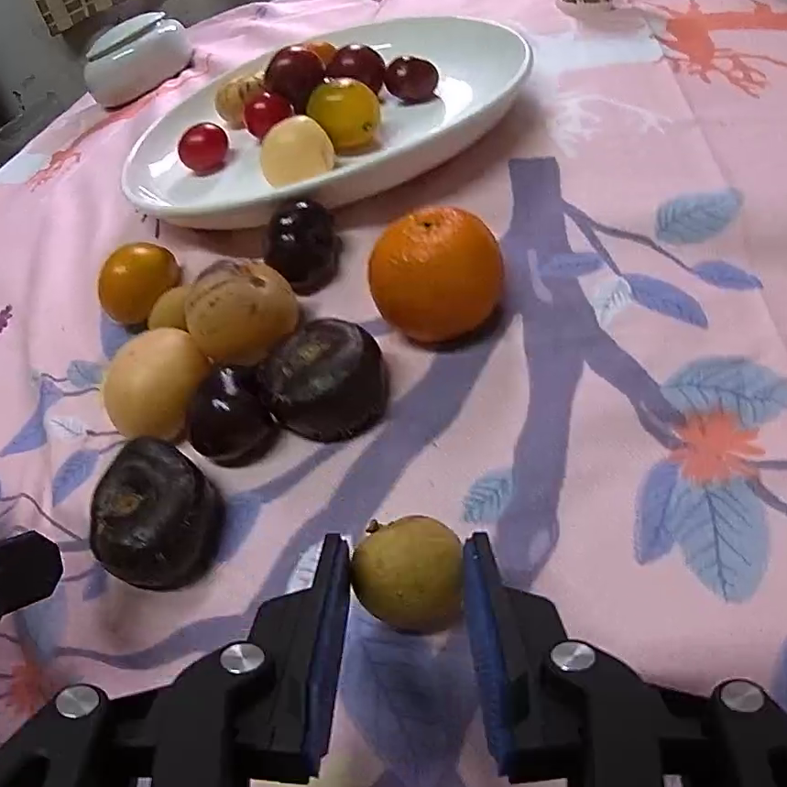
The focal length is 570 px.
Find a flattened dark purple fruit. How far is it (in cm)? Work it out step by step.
Position in the image: (323, 379)
Opposite edges: (283, 428), (374, 339)
Size in pixels = √((374 − 283)² + (428 − 339)²) = 127 px
Physical size ≈ 4.0 cm
Depth = focal length × physical size / size in pixels = 570 × 4.0 / 127 = 18.0 cm
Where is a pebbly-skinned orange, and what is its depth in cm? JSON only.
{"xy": [436, 274], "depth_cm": 17.2}
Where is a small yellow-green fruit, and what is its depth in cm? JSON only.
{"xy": [409, 573], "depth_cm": 12.1}
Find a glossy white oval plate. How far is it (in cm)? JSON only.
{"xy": [473, 86], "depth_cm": 29.8}
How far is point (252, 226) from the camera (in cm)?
26.0
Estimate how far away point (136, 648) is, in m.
0.146
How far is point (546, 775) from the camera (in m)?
0.064
